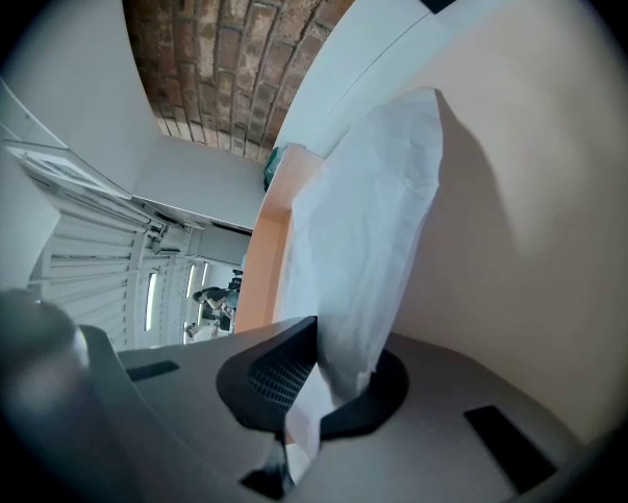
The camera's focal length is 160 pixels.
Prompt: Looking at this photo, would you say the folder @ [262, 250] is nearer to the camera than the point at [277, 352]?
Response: No

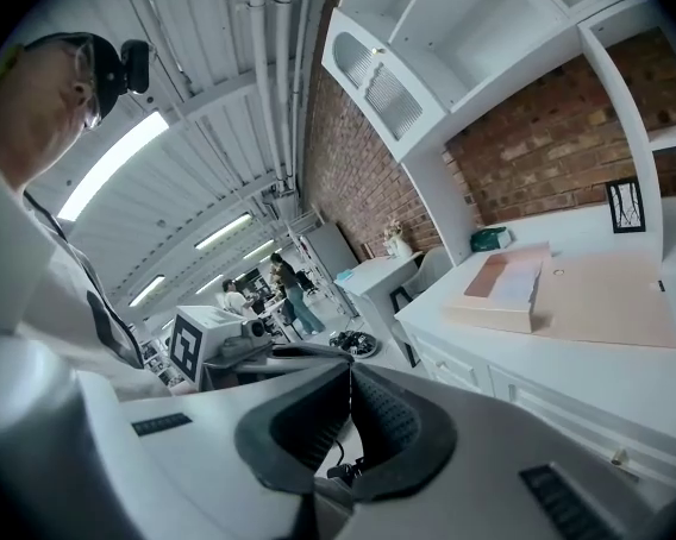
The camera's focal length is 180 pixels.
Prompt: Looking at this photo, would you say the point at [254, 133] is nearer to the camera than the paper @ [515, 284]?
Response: No

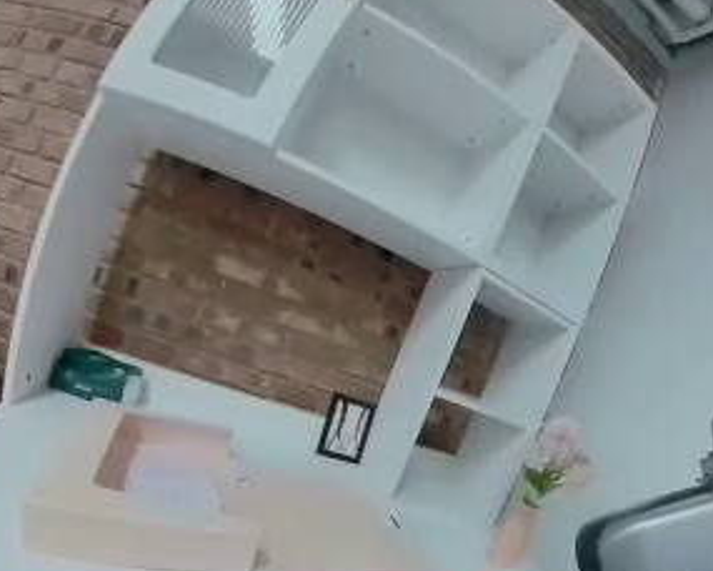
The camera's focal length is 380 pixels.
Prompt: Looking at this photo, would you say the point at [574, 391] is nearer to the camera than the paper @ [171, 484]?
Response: No

